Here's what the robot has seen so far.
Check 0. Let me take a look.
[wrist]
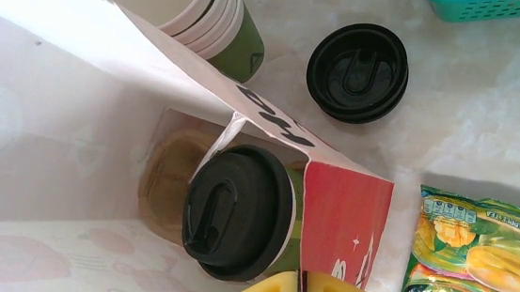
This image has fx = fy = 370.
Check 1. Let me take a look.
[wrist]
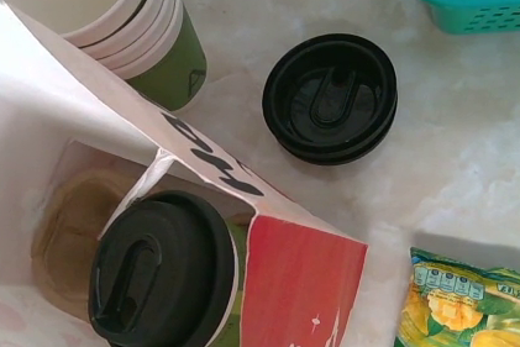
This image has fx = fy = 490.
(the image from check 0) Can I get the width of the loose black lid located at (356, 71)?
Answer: approximately 90 mm
